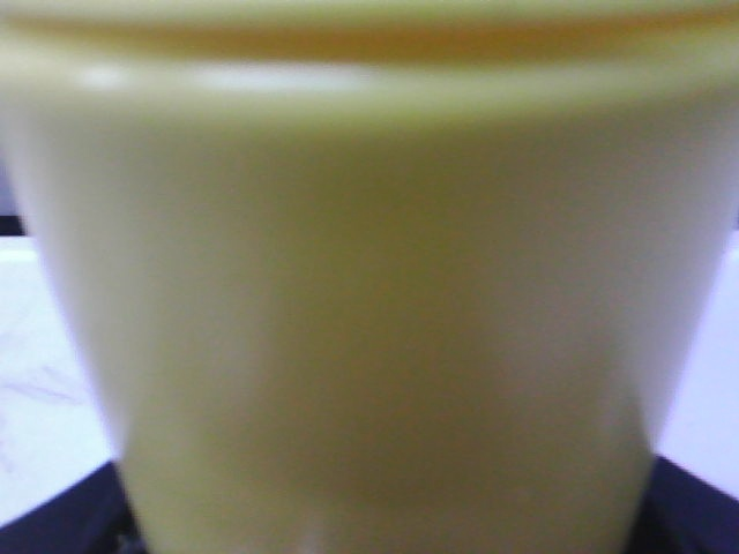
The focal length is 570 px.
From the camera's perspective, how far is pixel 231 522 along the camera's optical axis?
0.222 feet

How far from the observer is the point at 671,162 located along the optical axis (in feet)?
0.495

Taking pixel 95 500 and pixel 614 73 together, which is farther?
pixel 614 73

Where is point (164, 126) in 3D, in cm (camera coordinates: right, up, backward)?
(-4.5, 3.1, -12.9)

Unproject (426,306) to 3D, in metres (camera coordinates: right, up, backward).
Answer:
(0.012, -0.008, -0.110)

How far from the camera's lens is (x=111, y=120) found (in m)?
0.141

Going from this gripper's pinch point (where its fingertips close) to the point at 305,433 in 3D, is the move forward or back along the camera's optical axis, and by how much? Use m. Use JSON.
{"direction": "back", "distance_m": 0.039}

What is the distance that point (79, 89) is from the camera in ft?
0.496

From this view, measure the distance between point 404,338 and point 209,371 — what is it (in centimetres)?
3.9

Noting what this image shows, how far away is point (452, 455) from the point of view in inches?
3.10

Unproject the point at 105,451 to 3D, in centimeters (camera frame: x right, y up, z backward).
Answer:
(-8.6, -6.2, -18.9)

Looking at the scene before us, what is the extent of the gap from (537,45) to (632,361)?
86mm

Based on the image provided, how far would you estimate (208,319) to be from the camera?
11.4cm

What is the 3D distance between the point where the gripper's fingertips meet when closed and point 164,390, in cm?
4.5

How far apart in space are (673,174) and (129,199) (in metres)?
0.137

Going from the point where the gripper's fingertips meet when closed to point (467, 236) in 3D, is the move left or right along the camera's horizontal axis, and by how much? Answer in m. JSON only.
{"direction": "right", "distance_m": 0.017}

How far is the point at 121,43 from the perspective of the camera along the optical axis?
0.156 meters

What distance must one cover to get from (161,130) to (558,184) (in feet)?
0.294

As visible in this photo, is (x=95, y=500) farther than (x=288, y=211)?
No

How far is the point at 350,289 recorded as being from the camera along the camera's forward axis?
0.358 feet

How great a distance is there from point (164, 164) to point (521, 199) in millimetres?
78

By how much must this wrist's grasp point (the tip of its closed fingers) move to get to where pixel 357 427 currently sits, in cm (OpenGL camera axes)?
(-0.5, 0.2, 1.2)

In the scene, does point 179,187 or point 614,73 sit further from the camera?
point 614,73

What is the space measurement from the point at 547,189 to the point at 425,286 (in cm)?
3.7

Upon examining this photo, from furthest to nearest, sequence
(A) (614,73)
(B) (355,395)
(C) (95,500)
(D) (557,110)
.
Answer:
(A) (614,73) → (D) (557,110) → (B) (355,395) → (C) (95,500)

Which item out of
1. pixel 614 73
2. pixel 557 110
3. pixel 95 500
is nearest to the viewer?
pixel 95 500

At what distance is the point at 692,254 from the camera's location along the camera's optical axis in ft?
0.553
